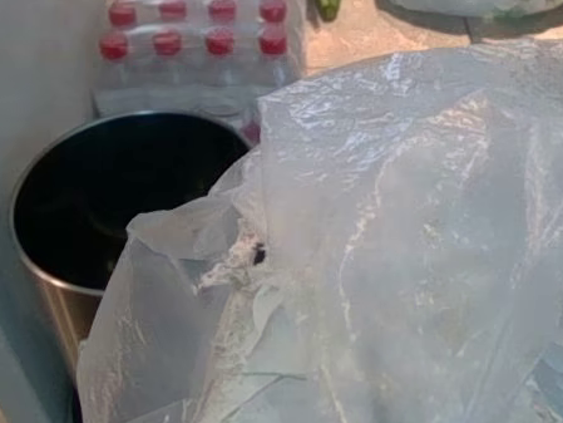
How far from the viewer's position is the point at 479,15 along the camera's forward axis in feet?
4.221

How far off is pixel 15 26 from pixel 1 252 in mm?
201

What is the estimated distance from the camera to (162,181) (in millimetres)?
735

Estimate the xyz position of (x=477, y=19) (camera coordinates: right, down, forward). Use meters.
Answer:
(0.313, -0.307, 1.296)

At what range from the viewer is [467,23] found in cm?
129.2

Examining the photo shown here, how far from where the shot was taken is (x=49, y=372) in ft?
2.554

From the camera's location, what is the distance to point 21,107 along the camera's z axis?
0.726 meters

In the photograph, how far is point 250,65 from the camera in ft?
3.075

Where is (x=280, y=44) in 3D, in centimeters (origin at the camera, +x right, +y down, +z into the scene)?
(-0.2, -19.0, 92.6)

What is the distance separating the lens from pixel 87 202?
71.9 centimetres

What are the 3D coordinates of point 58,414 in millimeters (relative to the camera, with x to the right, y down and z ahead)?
(-222, 202, 803)

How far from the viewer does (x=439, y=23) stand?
129.6 centimetres

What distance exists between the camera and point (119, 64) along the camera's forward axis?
932mm
